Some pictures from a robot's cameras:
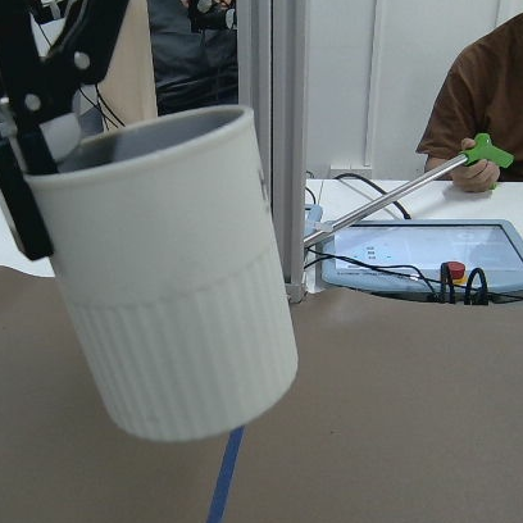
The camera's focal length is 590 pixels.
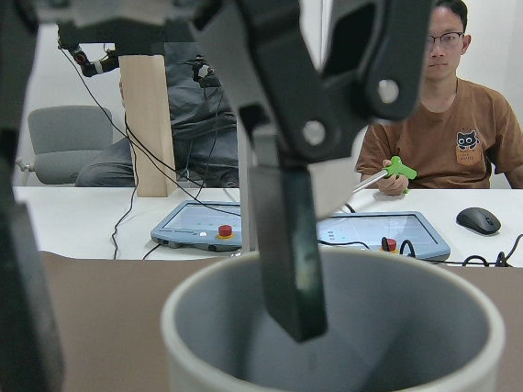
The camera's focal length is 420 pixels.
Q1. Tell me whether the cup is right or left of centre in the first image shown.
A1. left

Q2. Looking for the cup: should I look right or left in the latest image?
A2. right

